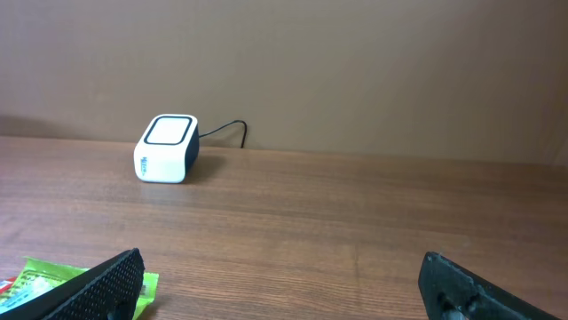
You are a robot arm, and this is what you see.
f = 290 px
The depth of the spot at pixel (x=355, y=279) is 32.0 centimeters.
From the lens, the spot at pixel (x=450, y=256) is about 35.3 centimeters away.
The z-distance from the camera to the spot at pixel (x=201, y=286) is 30.7 centimeters.
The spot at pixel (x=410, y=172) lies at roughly 54.9 centimeters from the camera.
